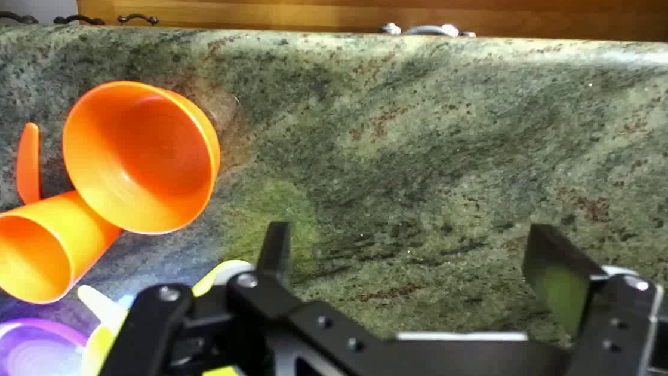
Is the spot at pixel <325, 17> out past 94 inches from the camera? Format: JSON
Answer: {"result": false}
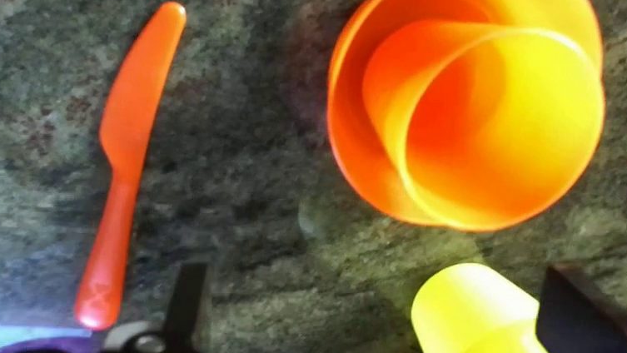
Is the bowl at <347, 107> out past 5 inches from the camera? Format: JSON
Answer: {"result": true}
